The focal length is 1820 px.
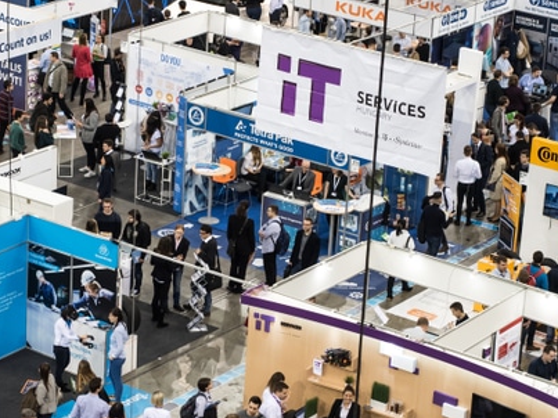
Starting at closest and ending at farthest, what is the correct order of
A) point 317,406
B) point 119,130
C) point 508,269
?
point 317,406 → point 508,269 → point 119,130

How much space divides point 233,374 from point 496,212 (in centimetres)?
566

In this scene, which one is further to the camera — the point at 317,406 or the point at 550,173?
the point at 550,173

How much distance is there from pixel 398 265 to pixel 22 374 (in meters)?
3.78

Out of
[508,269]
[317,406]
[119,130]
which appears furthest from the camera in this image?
[119,130]

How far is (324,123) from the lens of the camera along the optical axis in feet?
55.1

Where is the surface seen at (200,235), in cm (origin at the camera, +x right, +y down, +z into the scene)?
(-91, 31, 2100)

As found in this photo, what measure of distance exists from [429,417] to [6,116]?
31.4 feet

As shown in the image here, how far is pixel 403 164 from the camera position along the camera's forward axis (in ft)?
53.8

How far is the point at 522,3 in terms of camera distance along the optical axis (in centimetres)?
2563

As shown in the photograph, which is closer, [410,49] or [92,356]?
[92,356]

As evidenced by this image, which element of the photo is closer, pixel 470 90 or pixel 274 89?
pixel 274 89

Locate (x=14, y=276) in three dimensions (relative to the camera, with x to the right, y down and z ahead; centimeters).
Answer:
(-256, 65, 1762)

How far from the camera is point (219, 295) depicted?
19232 millimetres

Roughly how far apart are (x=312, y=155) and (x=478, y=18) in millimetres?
5441

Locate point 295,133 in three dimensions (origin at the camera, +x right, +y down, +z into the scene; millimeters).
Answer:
(154, -701, 16968)

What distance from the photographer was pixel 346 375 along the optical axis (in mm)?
15498

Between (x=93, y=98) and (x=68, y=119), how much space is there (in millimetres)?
951

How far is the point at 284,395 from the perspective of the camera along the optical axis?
50.3 feet

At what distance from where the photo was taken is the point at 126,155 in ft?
75.9

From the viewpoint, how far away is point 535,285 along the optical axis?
58.5 feet

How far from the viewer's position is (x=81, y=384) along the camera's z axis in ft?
50.1

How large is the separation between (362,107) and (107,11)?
983 cm
